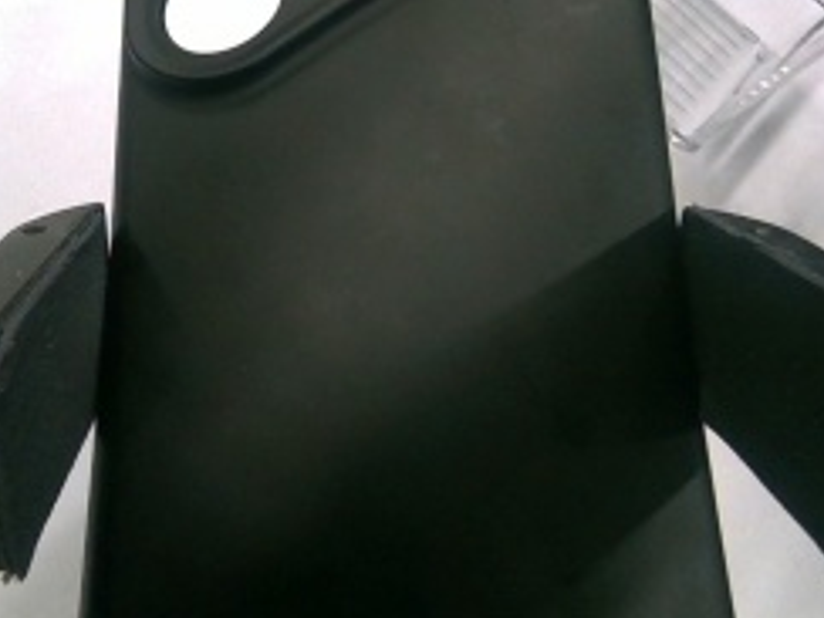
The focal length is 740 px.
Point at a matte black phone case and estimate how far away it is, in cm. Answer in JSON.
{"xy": [400, 454], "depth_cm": 8.8}
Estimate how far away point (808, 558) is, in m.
0.217
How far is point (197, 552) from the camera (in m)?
0.088
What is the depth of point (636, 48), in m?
0.097
